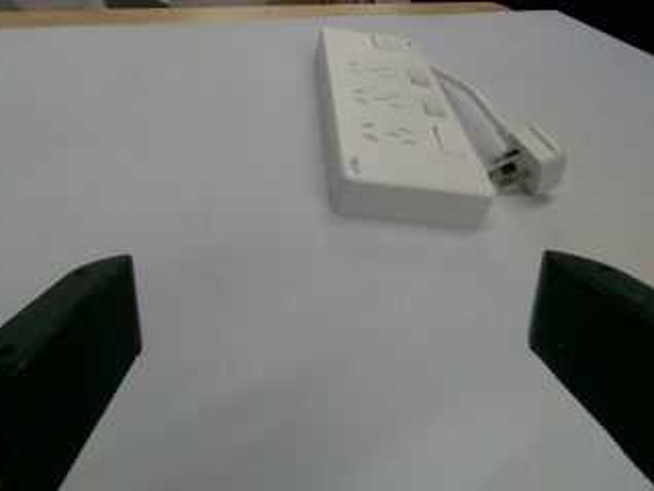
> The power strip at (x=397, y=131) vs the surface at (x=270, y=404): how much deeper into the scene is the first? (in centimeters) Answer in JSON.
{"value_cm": 11.1}
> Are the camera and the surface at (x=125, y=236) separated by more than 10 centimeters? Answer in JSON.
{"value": true}
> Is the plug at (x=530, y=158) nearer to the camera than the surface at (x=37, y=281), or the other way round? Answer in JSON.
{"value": "surface at (x=37, y=281)"}
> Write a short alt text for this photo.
A white power strip with its plug beside it lies on a pale tabletop between two dark gripper fingers.
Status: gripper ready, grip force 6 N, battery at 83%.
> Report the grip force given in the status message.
The grip force is 6 N.
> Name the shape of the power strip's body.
A long rectangular block
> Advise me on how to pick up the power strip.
Grip it firmly across the sides of its body rather than pulling it by the cord, and let the plug trail freely.
